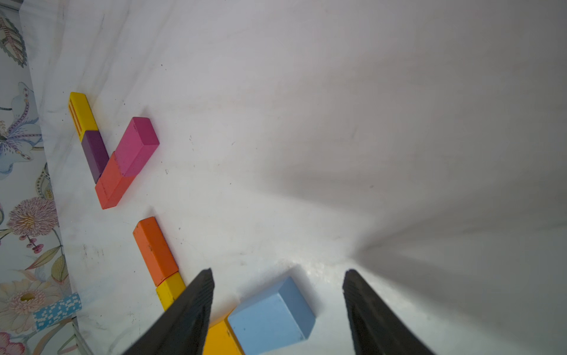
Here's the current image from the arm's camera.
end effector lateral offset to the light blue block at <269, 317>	left: 0.5 centimetres
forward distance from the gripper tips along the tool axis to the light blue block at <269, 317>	0.9 centimetres
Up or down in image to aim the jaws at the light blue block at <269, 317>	down
